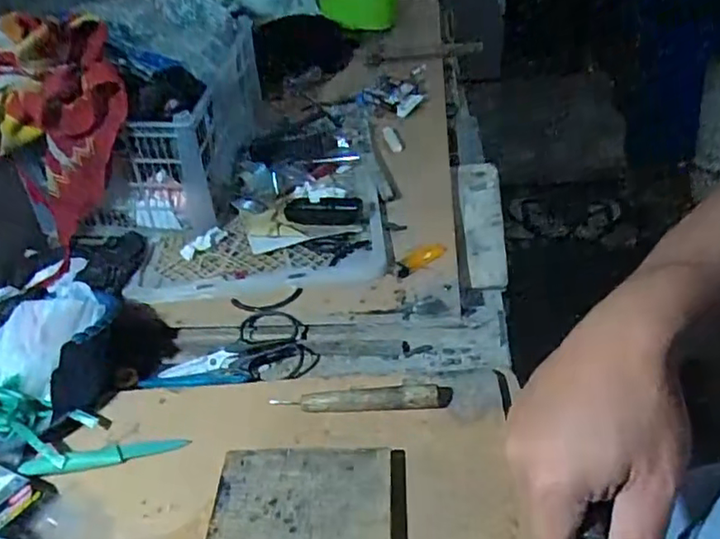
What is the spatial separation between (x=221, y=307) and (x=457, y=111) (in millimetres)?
666

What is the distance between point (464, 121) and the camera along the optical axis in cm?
115.8

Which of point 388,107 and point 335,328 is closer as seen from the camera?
point 335,328

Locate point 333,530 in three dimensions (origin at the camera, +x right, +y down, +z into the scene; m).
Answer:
(-0.023, 0.222, 0.507)

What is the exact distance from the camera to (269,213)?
0.906 m

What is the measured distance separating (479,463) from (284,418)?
20.4 cm

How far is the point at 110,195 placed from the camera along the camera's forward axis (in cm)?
84.2

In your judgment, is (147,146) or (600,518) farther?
(147,146)

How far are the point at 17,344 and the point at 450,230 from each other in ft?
1.859

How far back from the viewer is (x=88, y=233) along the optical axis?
2.878 ft

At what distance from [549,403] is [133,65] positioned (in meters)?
0.788

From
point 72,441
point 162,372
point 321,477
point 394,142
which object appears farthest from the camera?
point 394,142

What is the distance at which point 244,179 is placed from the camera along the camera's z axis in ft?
3.173

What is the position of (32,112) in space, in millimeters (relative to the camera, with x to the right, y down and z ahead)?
(-404, -195, 729)

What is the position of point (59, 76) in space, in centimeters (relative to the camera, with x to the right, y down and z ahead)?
(-37.5, -24.1, 73.8)

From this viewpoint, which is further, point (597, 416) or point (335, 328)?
point (335, 328)

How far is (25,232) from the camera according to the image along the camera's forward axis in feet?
2.818

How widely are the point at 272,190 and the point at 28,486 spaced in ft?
1.790

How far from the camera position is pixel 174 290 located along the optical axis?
2.558 feet

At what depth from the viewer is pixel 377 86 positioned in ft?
3.837

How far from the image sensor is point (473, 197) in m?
0.928

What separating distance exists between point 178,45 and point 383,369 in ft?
1.925

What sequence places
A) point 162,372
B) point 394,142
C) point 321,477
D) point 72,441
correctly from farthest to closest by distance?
1. point 394,142
2. point 162,372
3. point 72,441
4. point 321,477
